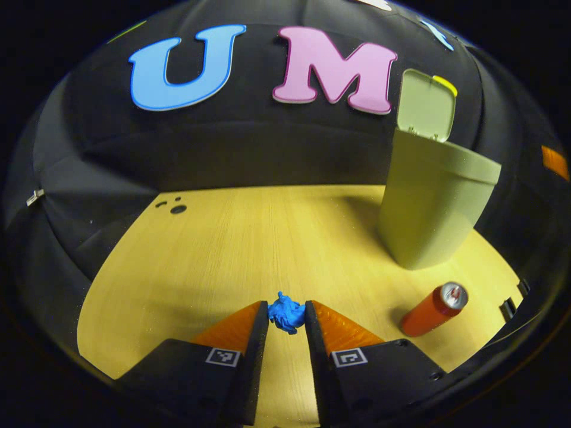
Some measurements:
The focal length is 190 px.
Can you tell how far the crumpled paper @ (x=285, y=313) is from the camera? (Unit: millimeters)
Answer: 118
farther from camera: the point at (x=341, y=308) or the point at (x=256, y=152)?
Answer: point at (x=256, y=152)
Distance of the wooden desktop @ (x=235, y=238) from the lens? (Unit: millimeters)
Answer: 423
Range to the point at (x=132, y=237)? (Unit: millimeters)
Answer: 399
